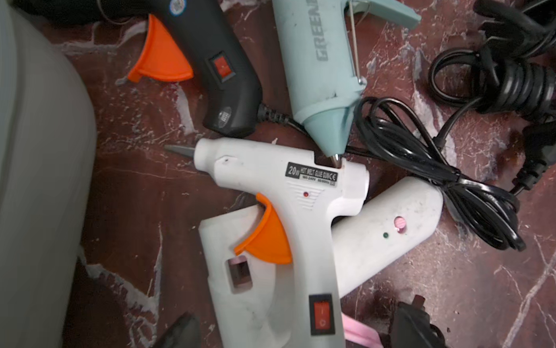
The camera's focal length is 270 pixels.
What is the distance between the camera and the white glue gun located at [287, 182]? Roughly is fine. 15 cm
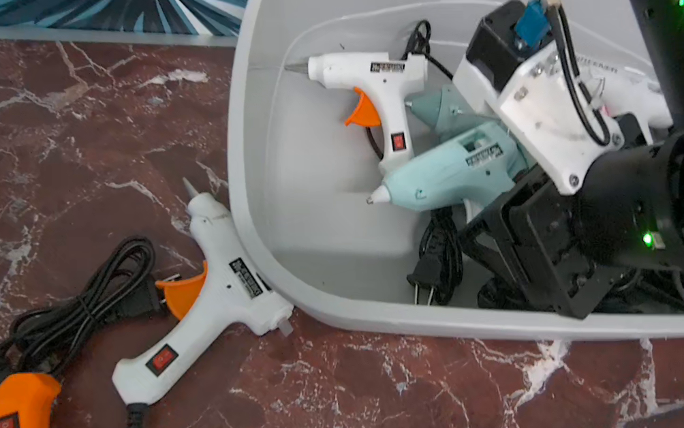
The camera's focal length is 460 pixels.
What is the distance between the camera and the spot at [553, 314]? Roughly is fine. 24 cm
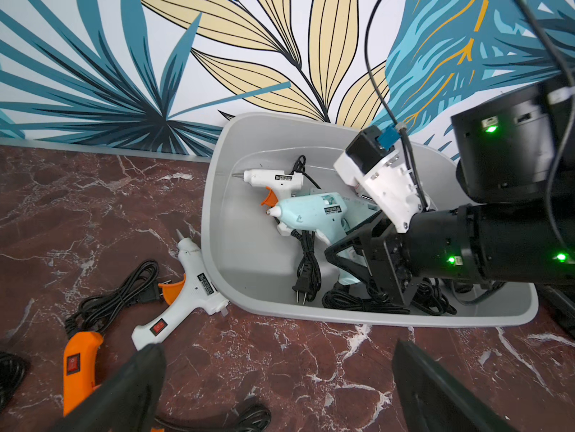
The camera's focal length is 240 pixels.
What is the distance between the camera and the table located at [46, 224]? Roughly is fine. 31 cm
